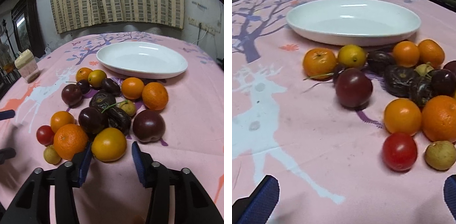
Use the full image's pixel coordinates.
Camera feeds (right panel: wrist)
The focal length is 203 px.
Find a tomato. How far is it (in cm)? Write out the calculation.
Position in the image: (399, 152)
Edge pixels: (399, 132), (399, 172)
Apparent span = 172 - 132 = 40 px
True span: about 3.3 cm
Distance from the camera = focal length * true span / apparent span = 203 * 3.3 / 40 = 16.7 cm
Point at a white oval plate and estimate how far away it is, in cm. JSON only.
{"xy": [353, 20], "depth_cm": 38.2}
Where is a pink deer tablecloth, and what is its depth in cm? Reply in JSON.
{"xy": [310, 141], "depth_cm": 18.0}
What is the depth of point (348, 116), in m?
0.205
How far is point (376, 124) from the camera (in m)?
0.198
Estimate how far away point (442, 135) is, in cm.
17.0
